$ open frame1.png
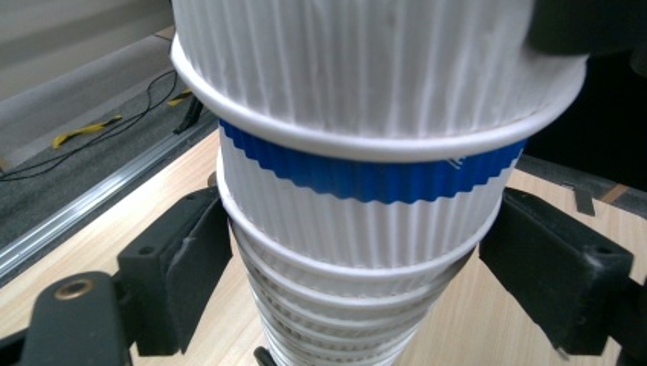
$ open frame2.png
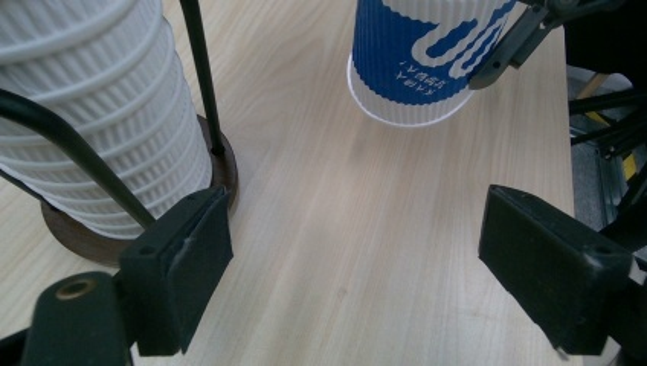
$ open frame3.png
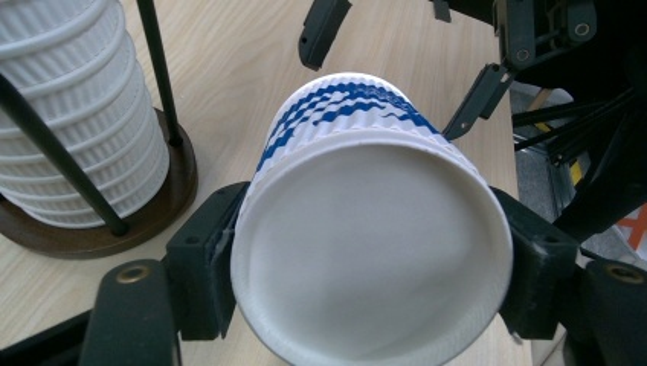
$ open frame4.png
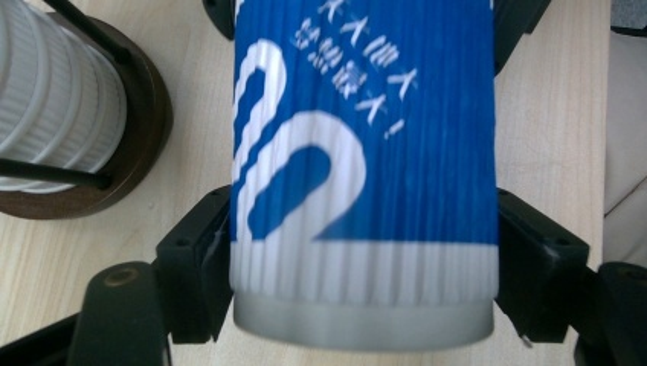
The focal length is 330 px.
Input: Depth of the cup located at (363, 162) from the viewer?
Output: 52 mm
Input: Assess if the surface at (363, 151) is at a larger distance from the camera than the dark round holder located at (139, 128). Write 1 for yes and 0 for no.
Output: 0
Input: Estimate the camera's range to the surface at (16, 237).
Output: 169 mm
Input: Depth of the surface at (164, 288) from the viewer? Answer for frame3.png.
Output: 60 mm
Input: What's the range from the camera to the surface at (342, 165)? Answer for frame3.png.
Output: 64 mm
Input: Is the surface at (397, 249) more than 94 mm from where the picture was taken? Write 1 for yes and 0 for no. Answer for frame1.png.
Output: 0
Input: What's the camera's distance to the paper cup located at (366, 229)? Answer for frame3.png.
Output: 70 mm
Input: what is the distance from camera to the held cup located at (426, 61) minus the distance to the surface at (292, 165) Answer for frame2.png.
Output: -94 mm
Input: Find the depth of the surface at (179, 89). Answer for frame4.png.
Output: 178 mm
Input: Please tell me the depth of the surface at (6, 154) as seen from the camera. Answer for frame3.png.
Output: 120 mm
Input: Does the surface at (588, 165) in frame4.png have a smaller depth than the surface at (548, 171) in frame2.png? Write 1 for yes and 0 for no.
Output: 1
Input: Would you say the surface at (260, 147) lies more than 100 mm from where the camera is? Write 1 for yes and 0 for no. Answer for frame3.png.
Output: 1
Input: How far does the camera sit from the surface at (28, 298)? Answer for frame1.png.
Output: 324 mm
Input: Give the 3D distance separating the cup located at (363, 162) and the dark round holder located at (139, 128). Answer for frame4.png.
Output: 150 mm
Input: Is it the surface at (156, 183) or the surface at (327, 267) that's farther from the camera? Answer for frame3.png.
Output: the surface at (156, 183)
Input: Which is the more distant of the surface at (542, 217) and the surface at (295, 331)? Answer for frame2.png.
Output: the surface at (295, 331)
